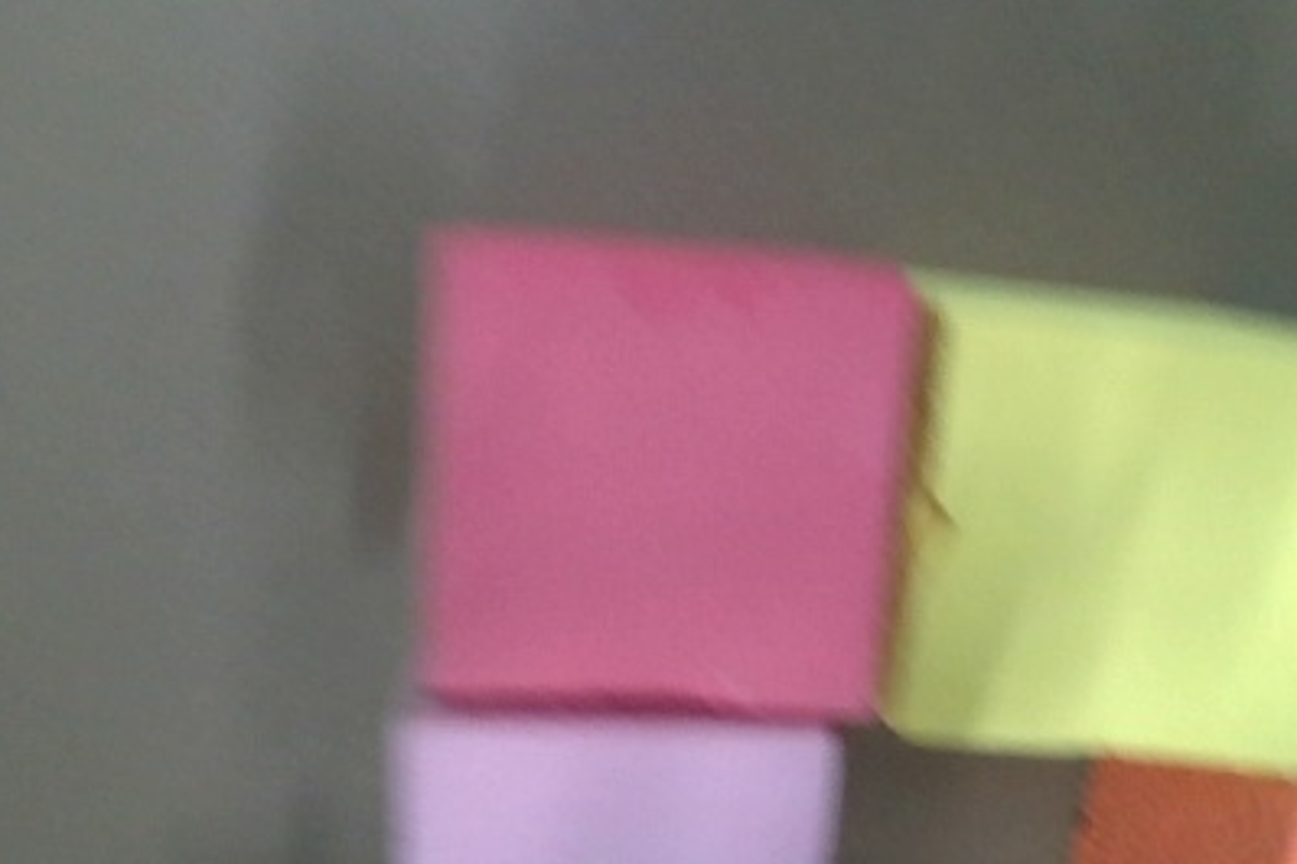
[request] What's the pink block at column 666, row 428's width?
A: 6.0 cm
B: 20.4 cm
C: 11.0 cm
[reply] A
